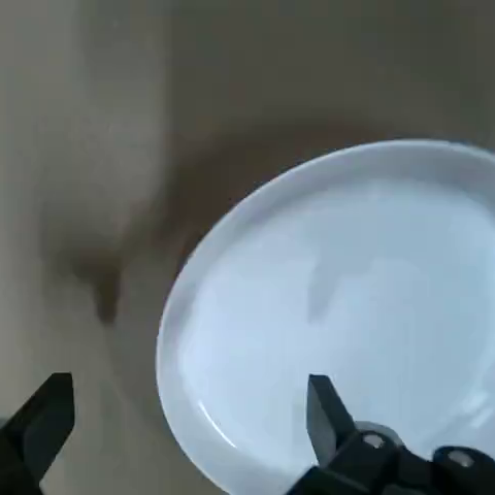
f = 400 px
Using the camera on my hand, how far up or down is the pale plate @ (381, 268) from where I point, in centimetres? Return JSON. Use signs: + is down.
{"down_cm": -4.1}
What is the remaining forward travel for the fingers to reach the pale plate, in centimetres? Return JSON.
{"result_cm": 2.7}
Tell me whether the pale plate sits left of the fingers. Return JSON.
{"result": false}
